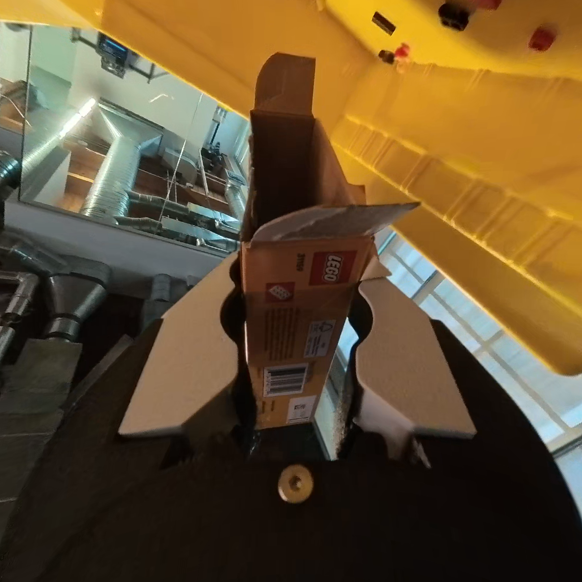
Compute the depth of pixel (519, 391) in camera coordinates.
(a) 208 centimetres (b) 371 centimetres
a

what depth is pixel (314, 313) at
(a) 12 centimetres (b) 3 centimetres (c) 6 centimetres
a

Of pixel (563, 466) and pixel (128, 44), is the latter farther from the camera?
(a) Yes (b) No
b

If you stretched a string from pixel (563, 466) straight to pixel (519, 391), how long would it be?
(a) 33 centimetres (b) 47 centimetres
b

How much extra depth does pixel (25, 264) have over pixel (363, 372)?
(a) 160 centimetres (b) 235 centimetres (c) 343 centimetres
b

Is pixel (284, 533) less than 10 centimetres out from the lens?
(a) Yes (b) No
a

